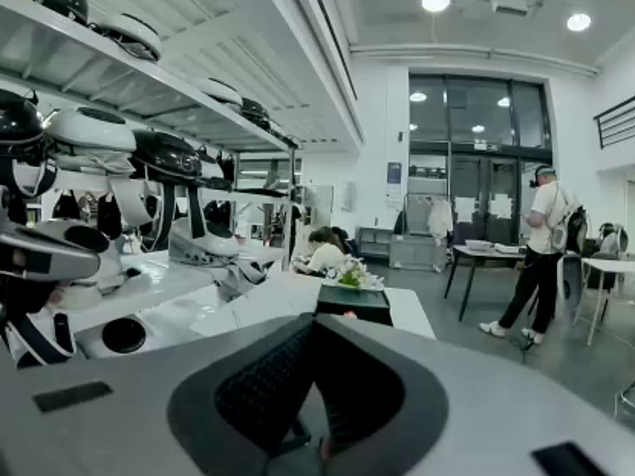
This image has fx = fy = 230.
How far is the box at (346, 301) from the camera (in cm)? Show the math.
True size: about 23.8 cm
Opposite edges: (318, 297), (389, 308)
Size in the image = sqrt((389 - 318)^2 + (308 - 297)^2) = 72 px
Depth = focal length * true size / size in the image = 230 * 23.8 / 72 = 76.0 cm
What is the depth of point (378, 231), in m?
4.78
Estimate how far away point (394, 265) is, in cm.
440.2
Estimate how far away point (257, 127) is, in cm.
137.9
